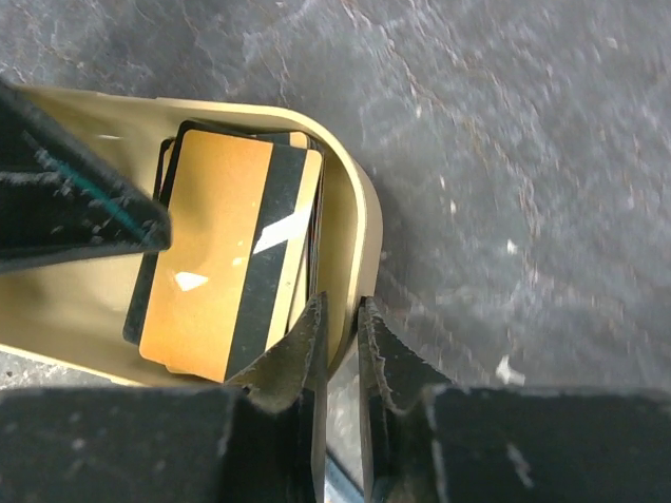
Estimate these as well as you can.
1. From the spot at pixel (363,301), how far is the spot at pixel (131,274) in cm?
~12.2 cm
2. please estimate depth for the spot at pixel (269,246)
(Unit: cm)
~15.6 cm
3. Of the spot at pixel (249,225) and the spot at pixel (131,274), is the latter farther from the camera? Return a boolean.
True
